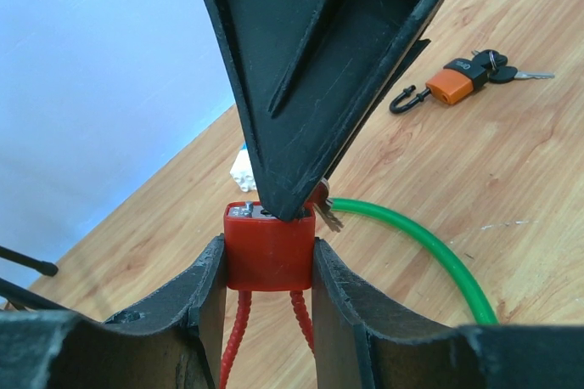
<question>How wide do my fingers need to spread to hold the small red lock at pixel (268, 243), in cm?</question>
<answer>3.2 centimeters</answer>
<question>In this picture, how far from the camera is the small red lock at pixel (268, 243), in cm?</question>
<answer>13.1 centimeters</answer>
